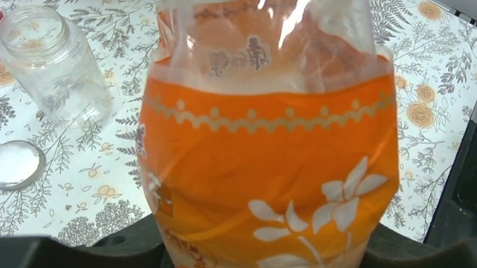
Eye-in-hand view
the silver cap located at x=21, y=158 L/R of the gripper	left
gripper approach offset of the silver cap located at x=21, y=158	12.7 cm
